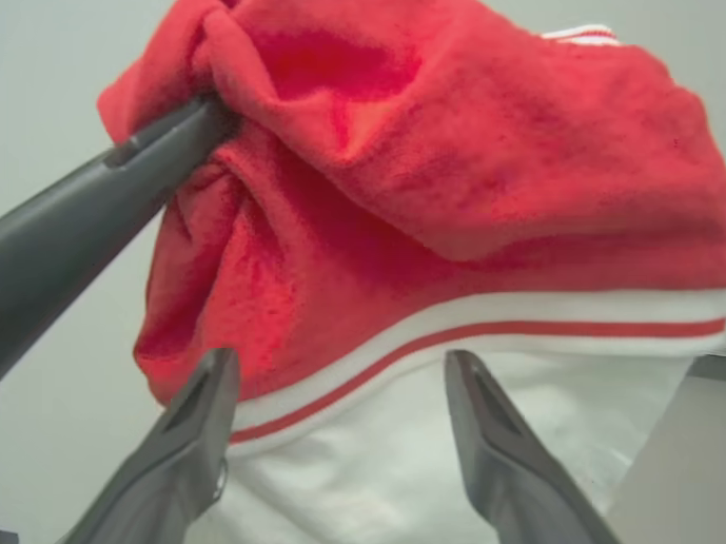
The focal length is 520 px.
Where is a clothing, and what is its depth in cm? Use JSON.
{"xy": [465, 192], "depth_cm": 10.9}
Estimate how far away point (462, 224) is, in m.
0.111
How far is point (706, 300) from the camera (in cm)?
12.0
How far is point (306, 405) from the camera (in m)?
0.129
